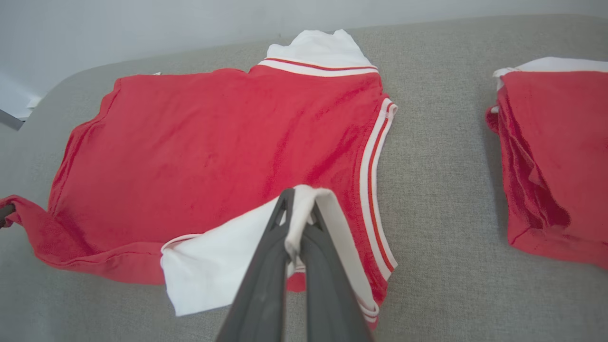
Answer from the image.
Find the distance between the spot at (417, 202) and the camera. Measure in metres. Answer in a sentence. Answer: The spot at (417, 202) sits 0.201 m from the camera.
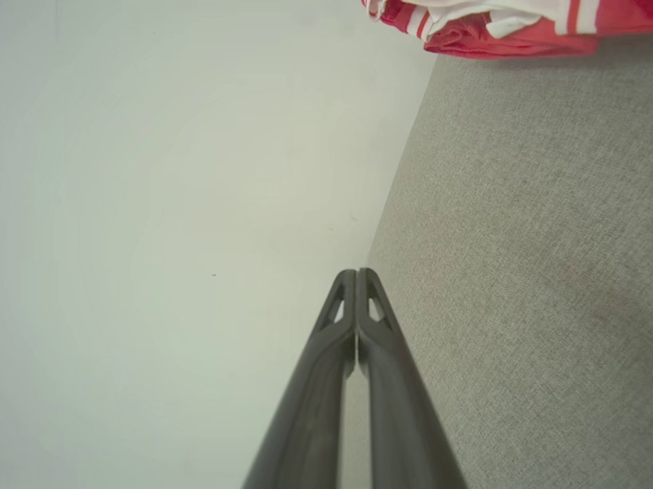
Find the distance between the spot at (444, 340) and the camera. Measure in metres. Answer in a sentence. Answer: The spot at (444, 340) sits 0.248 m from the camera.
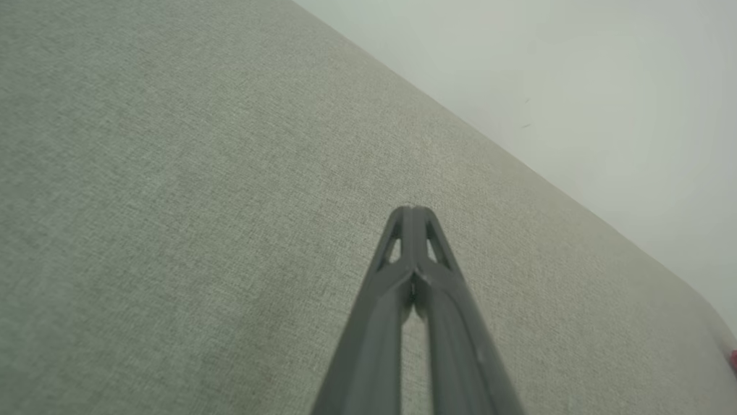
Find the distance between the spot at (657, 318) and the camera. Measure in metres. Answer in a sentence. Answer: The spot at (657, 318) sits 0.356 m from the camera.
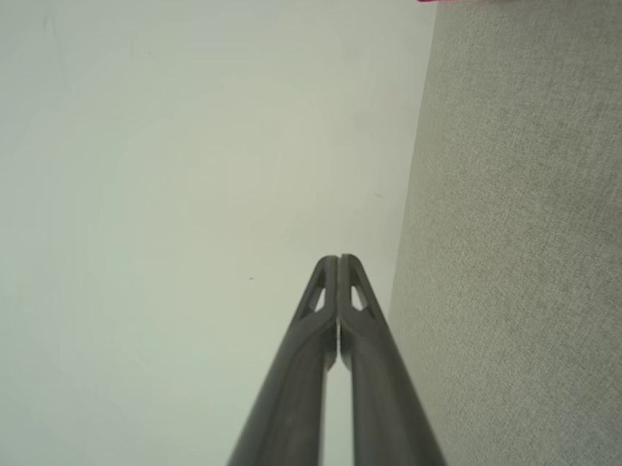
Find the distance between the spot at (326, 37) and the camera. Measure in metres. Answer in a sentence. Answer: The spot at (326, 37) sits 0.434 m from the camera.
